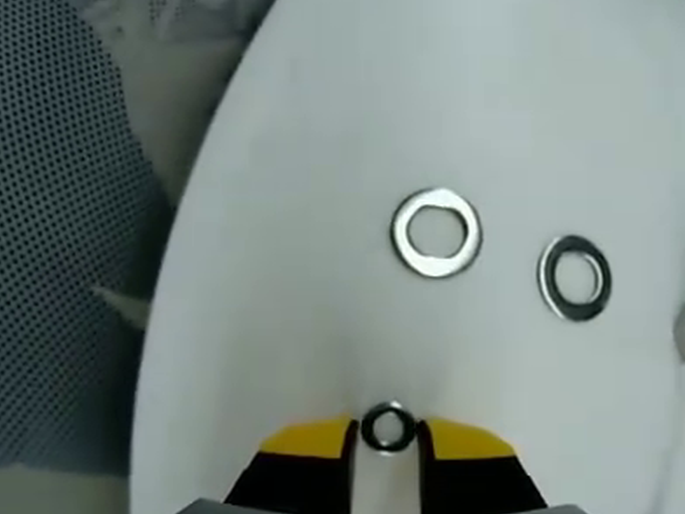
Prompt: How far is the small washer @ (387, 429) from where the picture was taken?
Response: I'd estimate 12.2 cm.

Prompt: How far is the spot at pixel (313, 333) from where the picture was taken?
Response: I'd estimate 13.5 cm.

Prompt: How far is the spot at pixel (680, 226) from where the picture was taken?
Response: I'd estimate 12.9 cm.

Prompt: How far is the spot at pixel (601, 48) from where the picture was taken?
Response: I'd estimate 16.3 cm.

Prompt: How far is the spot at pixel (495, 109) from where the picture was taken?
Response: I'd estimate 15.4 cm.

